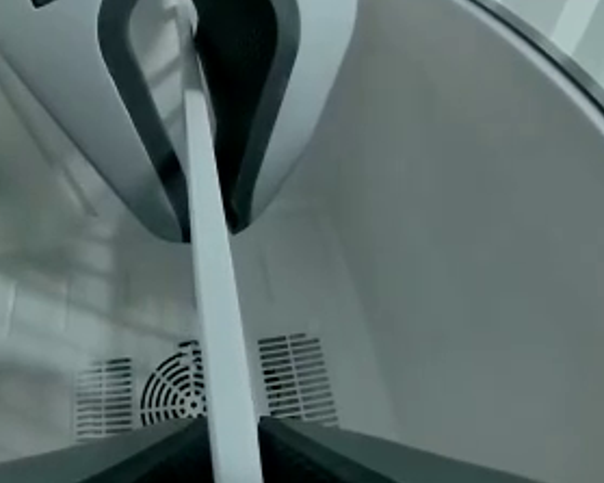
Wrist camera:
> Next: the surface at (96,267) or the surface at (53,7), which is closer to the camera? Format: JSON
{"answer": "surface at (53,7)"}
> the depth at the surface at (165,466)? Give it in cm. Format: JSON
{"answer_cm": 6.4}
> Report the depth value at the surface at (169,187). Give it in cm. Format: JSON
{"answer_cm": 9.4}
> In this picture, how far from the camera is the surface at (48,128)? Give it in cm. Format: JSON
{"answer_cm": 17.8}
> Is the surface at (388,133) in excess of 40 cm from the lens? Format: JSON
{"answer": false}
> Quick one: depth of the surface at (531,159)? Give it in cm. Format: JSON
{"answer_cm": 13.5}
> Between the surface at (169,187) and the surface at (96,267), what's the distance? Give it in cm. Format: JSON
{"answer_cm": 21.4}
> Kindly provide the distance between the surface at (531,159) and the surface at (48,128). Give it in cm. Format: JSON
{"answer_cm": 28.1}
